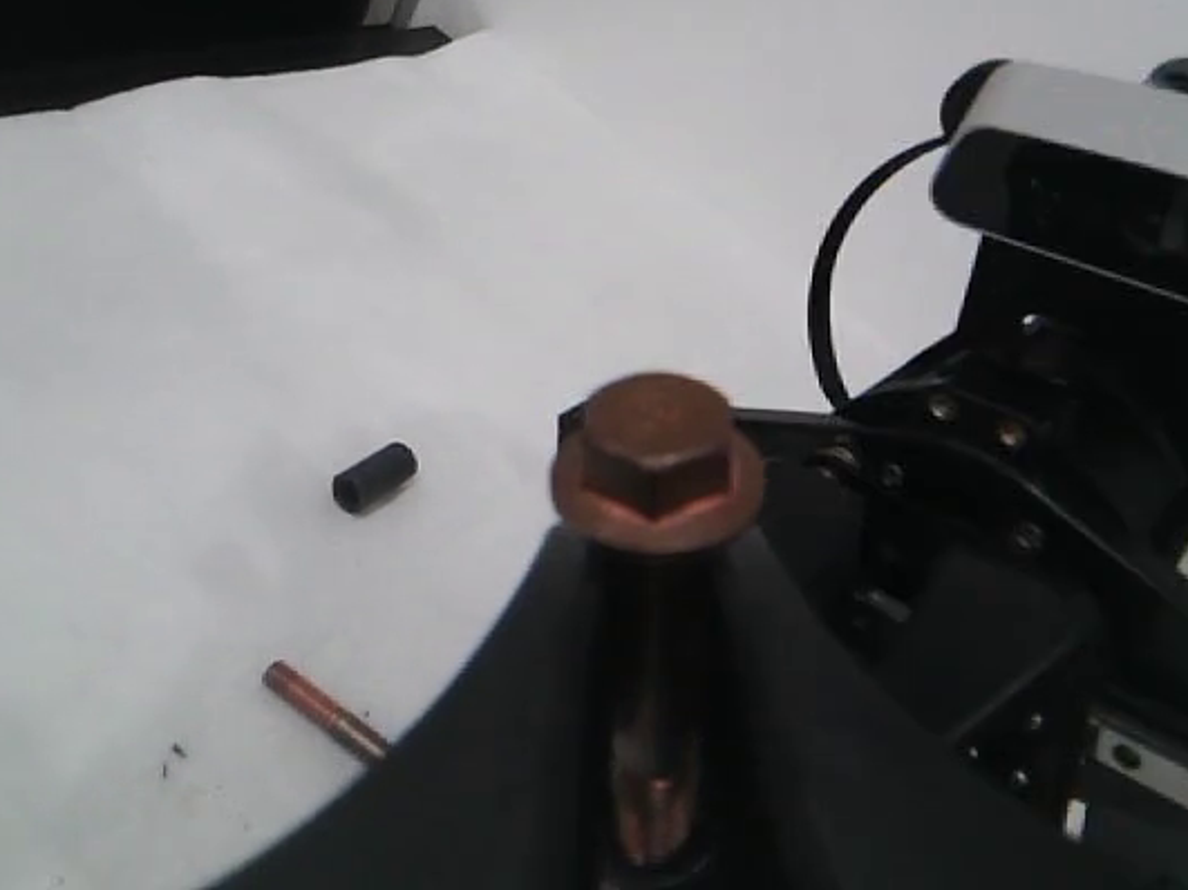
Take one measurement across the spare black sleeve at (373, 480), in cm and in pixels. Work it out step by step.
True size: about 3.8 cm
Endpoints: (337, 505), (413, 454)
Apparent size = sqrt((413 - 337)^2 + (505 - 454)^2) = 92 px
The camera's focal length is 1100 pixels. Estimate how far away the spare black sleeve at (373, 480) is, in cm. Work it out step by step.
Depth = focal length * true size / apparent size = 1100 * 3.8 / 92 = 45.4 cm
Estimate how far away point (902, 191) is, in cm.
74.9
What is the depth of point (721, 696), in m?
0.094
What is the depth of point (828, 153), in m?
0.763
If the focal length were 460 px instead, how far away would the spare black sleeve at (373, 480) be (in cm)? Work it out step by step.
Depth = focal length * true size / apparent size = 460 * 3.8 / 92 = 19.0 cm
